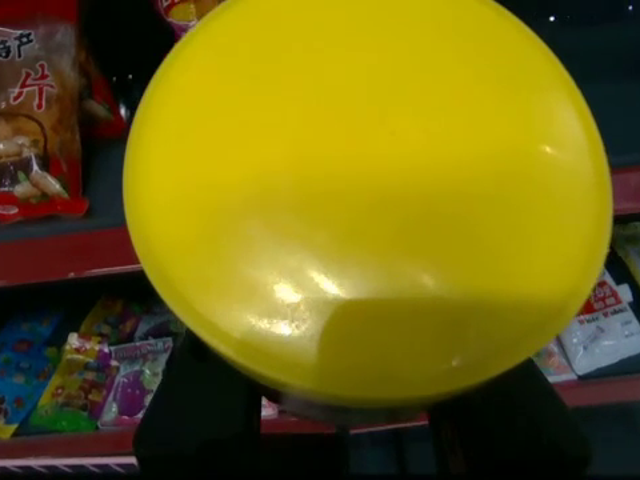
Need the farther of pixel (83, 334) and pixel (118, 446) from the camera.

pixel (83, 334)

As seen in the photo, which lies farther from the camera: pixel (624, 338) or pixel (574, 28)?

pixel (624, 338)

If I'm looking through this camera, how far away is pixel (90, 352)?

0.728 m

